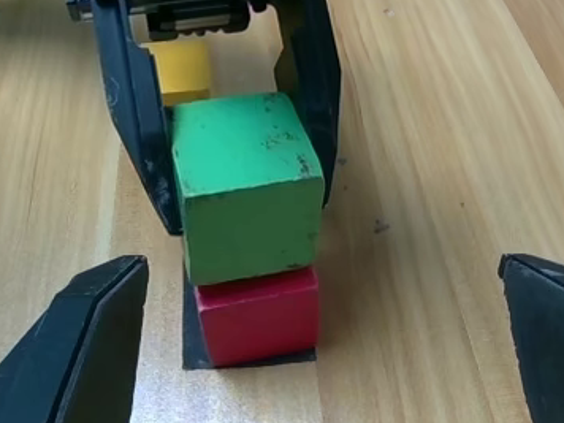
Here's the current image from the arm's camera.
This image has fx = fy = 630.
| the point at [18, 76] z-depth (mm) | 340 |
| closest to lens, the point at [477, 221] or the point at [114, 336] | point at [114, 336] |
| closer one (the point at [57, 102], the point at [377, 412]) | point at [377, 412] |
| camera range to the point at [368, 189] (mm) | 284 |
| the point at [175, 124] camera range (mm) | 191 |
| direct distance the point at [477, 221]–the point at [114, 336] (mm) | 203 |
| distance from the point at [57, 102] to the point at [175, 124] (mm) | 162 |
